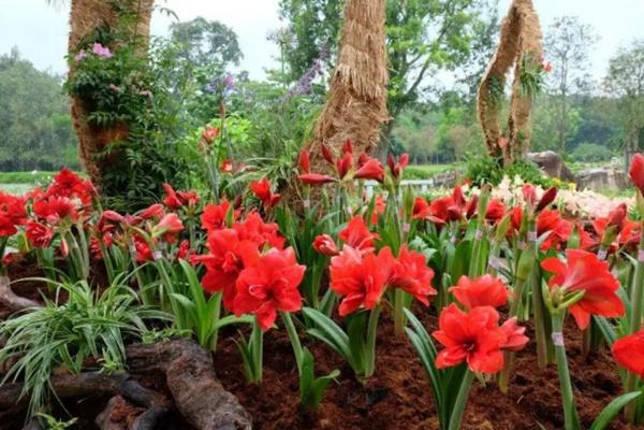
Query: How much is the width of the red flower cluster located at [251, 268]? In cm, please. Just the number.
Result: 27
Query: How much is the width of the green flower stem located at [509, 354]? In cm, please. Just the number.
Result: 2
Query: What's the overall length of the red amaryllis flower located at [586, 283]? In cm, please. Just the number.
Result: 16
